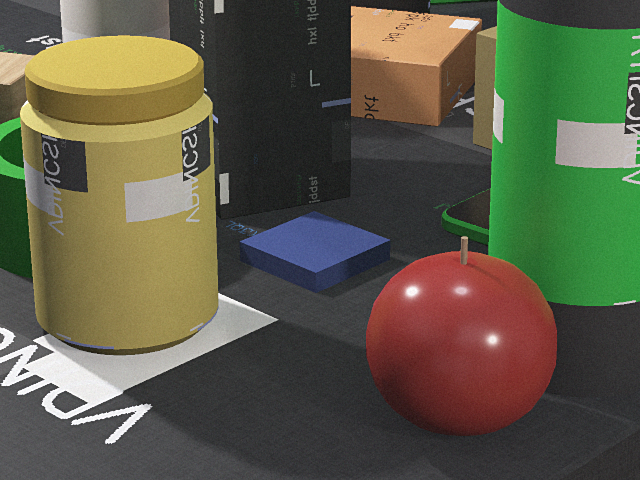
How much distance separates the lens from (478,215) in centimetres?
83.8

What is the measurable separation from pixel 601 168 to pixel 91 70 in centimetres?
20.4

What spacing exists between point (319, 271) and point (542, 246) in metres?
0.135

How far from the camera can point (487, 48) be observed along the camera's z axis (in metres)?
0.918

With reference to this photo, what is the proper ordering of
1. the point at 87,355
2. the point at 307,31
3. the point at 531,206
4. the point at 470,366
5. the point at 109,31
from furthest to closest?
the point at 109,31 > the point at 307,31 > the point at 87,355 > the point at 531,206 > the point at 470,366

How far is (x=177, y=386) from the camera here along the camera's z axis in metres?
0.703

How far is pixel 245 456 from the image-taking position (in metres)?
0.654

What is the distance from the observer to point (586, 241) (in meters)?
0.667

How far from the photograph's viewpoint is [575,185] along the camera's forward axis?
658mm

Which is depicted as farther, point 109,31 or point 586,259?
point 109,31

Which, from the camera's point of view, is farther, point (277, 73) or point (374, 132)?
point (374, 132)

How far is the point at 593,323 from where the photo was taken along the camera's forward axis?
0.680 meters

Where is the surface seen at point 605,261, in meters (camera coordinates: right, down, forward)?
(0.108, 0.008, 0.670)

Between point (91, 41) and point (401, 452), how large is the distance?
218 millimetres

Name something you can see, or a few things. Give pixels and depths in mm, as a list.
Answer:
- jar (120, 193): 692 mm

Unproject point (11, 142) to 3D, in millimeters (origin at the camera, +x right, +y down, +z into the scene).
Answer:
(-145, -46, 832)

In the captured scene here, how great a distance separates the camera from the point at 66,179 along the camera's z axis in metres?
0.694

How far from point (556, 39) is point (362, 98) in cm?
34.4
